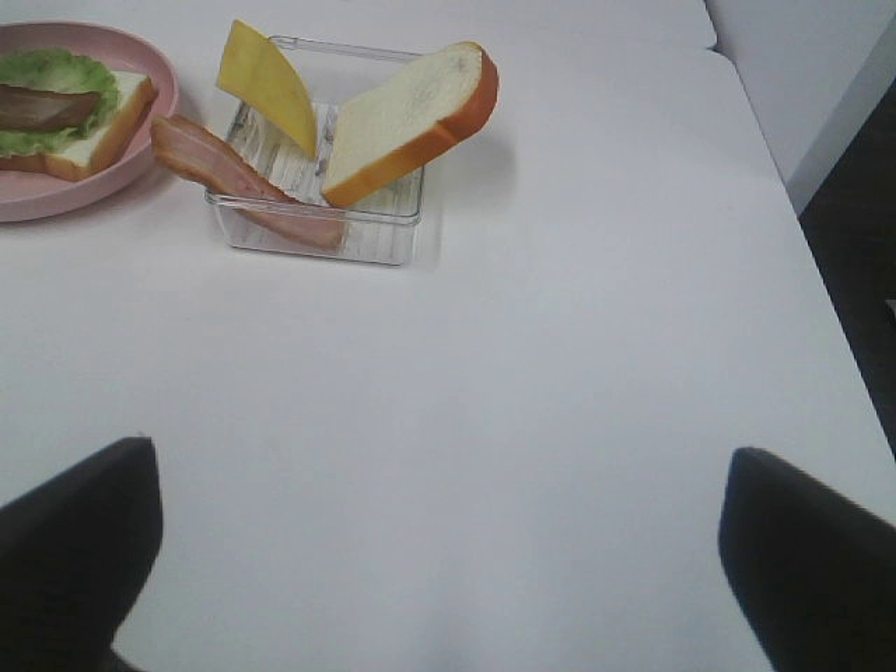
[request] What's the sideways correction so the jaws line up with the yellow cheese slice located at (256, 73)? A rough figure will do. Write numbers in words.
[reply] Twelve centimetres to the left.
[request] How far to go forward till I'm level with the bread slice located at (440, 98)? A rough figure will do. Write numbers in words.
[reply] Thirty-six centimetres.
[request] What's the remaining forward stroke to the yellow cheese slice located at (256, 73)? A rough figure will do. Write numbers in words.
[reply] Forty-two centimetres.
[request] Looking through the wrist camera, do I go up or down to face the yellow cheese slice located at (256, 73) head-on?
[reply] Up.
